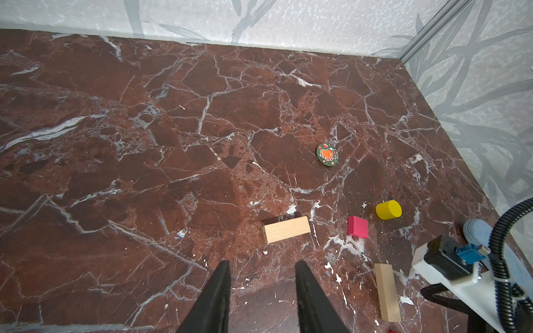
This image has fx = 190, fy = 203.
(1) Is the magenta cube at <358, 224> to be moved right or left in the image to line up with the gripper, which stays still?
[A] left
[B] right
Solution: A
(2) Would the round badge have to move left to line up with the gripper?
[A] No
[B] Yes
Solution: B
(3) Horizontally in the image, which side of the yellow cylinder is the gripper on?
[A] left
[B] right
Solution: A
(4) Which way in the image, up or down, should the robot move the round badge to put it at the yellow cylinder?
[A] down
[B] up
Solution: A
(5) To get the magenta cube at <358, 224> to the round badge, which way does it have to go in the frame: down or up?
[A] up
[B] down
Solution: A
(6) Does 4 inches of forward motion overshoot the magenta cube at <358, 224>, in terms of where the gripper's fingertips end up?
[A] Yes
[B] No
Solution: B
(7) Would the fingertips go beyond being level with the yellow cylinder if the gripper moved 6.3 inches the way it points?
[A] Yes
[B] No
Solution: B
